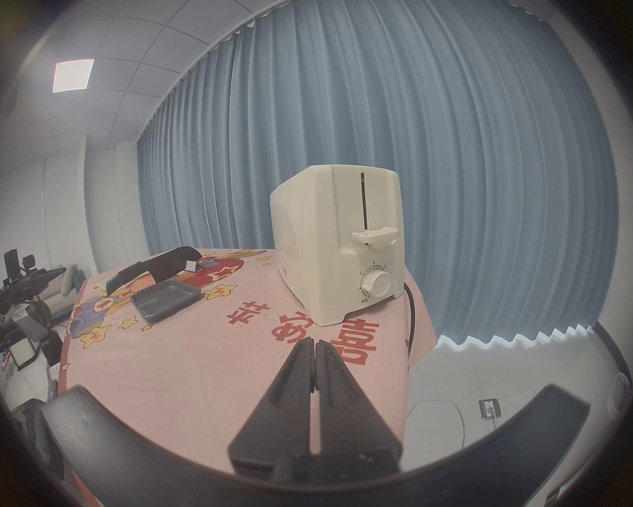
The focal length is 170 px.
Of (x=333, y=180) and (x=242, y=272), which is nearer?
(x=333, y=180)

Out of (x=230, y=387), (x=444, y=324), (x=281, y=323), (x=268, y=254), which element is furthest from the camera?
(x=444, y=324)

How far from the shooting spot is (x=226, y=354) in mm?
139

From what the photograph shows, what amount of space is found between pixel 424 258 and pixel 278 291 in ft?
2.914

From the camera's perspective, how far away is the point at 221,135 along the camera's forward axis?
1119 mm

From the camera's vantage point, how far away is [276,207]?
25.0 cm

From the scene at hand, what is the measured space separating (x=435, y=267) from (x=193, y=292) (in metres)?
1.063

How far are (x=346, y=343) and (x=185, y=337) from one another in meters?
0.181

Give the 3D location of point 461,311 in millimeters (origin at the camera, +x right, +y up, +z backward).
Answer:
(889, -352, -818)

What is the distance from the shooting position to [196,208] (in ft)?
4.923

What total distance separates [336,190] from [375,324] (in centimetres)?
14.2

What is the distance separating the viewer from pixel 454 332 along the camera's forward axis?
0.862 meters

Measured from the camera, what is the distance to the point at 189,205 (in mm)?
1541

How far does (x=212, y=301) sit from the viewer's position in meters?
0.245

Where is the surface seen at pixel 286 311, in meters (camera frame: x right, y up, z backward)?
(-0.037, -0.074, -0.211)

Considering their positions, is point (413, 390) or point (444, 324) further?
point (444, 324)

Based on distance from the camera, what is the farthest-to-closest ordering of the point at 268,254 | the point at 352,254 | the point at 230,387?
the point at 268,254, the point at 352,254, the point at 230,387

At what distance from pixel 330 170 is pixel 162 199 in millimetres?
2819

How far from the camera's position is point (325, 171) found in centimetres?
14.4

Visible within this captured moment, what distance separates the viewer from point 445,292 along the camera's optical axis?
82.8 cm

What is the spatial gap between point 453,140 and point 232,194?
4.708 feet

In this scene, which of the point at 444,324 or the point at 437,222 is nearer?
the point at 437,222

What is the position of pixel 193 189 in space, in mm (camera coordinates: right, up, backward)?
(-1230, 644, -1441)
